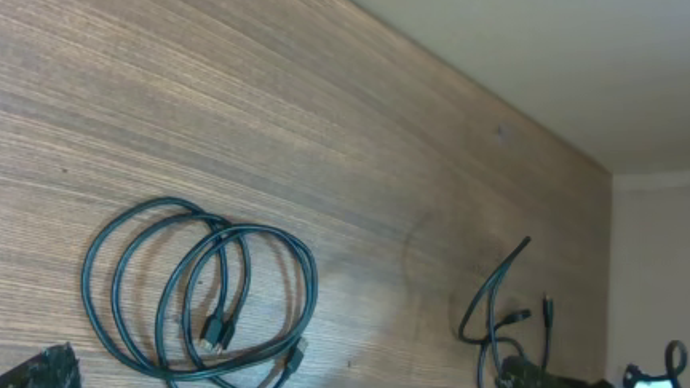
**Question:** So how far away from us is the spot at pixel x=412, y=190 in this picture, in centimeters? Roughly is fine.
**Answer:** 61 cm.

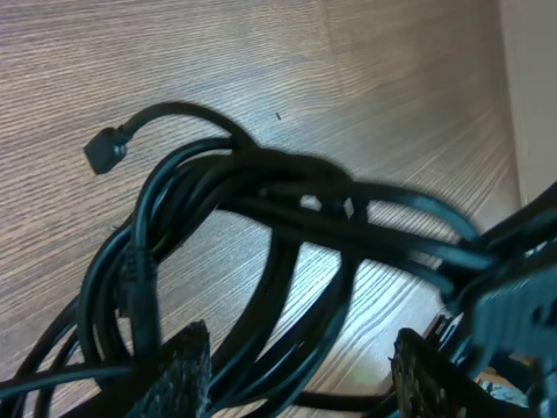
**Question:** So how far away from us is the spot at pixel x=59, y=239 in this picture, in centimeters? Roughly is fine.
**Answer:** 23 cm.

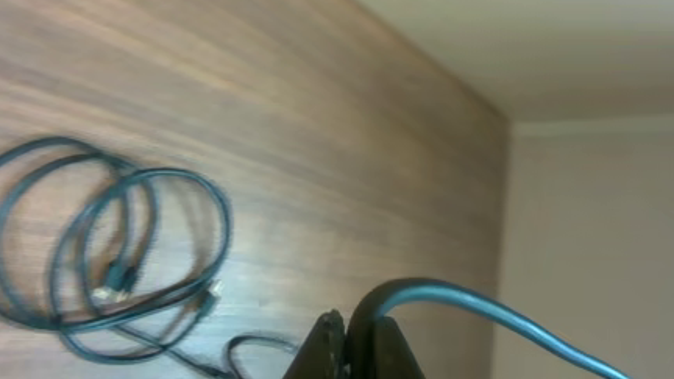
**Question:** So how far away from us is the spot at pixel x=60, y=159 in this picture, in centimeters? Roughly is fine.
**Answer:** 38 cm.

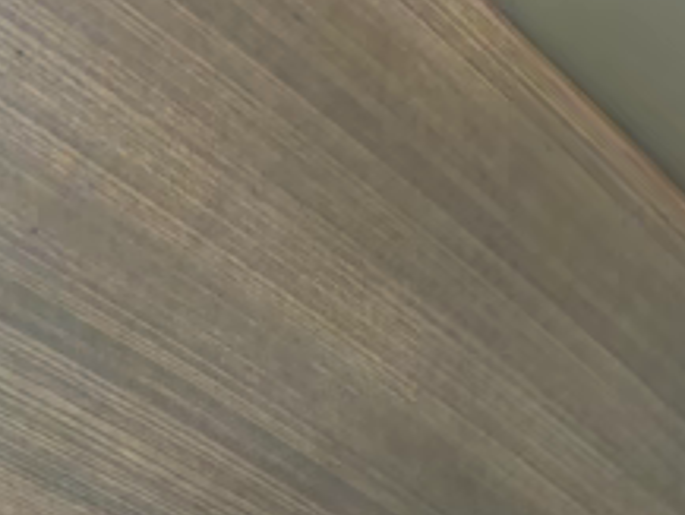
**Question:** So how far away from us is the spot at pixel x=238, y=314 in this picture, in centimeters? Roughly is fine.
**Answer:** 40 cm.

